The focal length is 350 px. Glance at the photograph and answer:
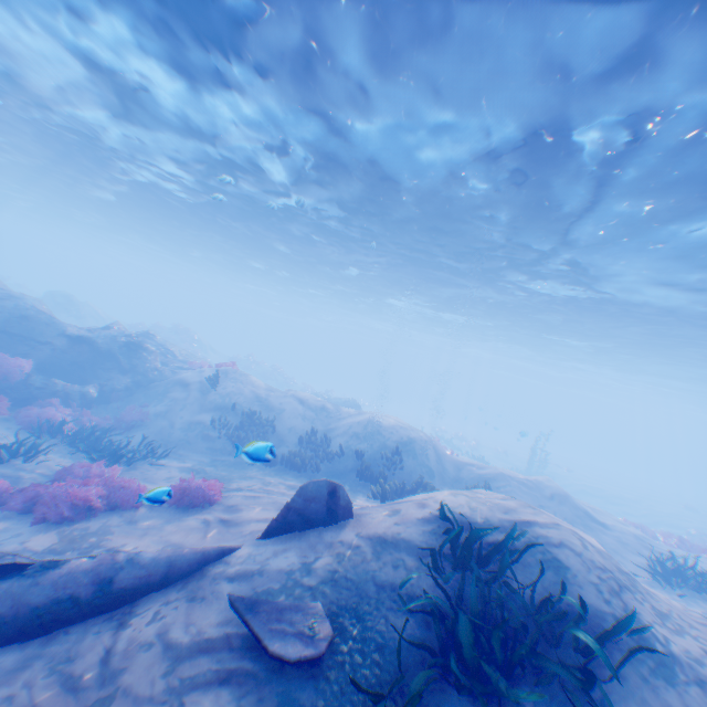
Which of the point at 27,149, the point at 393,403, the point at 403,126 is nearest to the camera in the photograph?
the point at 403,126

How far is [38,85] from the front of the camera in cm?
1431

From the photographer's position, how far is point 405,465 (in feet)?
46.2

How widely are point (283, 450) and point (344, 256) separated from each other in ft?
52.6

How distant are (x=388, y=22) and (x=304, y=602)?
11360 millimetres

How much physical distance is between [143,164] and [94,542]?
19781 millimetres

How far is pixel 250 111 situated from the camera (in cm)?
1224

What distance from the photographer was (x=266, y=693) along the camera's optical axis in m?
3.91

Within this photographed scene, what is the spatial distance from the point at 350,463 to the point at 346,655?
965 centimetres

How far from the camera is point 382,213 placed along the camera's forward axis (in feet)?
57.0

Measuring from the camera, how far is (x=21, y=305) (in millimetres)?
15047

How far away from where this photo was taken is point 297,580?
546 centimetres

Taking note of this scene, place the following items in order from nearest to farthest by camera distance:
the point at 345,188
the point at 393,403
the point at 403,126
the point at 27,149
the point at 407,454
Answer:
the point at 403,126
the point at 407,454
the point at 345,188
the point at 27,149
the point at 393,403

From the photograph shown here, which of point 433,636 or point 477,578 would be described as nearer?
point 433,636

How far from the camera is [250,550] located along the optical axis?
618 cm

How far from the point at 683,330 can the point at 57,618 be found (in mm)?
30730

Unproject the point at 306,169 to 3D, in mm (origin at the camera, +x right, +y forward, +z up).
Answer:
(-2011, 15141, 7878)

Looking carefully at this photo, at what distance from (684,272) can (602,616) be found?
53.3ft

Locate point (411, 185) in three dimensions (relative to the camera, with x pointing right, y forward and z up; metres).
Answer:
(2.32, 14.12, 6.73)

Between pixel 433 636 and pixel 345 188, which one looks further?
pixel 345 188

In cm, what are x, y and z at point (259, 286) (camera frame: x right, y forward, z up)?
(-1414, 5294, 1001)

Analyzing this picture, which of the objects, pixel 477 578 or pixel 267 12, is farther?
pixel 267 12

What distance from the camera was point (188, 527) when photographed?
736 cm
